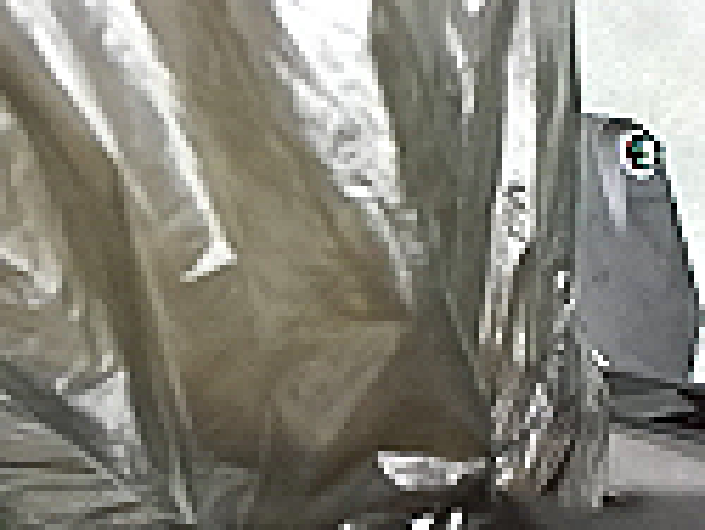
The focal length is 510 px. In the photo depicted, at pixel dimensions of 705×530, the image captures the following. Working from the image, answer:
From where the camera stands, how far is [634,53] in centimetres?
102.6

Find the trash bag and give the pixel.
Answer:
(284, 256)

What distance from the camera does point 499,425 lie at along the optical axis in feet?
0.434

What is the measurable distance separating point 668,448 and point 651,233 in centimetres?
41.9

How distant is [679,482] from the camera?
0.734ft

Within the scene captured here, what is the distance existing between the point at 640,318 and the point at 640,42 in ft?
2.451

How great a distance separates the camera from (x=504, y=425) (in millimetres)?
134

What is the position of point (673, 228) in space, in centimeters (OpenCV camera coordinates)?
(37.4, -4.3, 59.7)

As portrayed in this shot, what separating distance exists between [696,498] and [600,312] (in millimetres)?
344

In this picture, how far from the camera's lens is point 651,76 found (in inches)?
40.73

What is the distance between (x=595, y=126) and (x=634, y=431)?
435 millimetres

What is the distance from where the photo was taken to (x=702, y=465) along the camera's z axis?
22.4cm

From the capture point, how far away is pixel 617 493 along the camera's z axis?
230mm

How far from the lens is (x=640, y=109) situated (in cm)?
101.8

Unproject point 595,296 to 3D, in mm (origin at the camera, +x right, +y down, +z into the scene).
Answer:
(254, 33, 538)
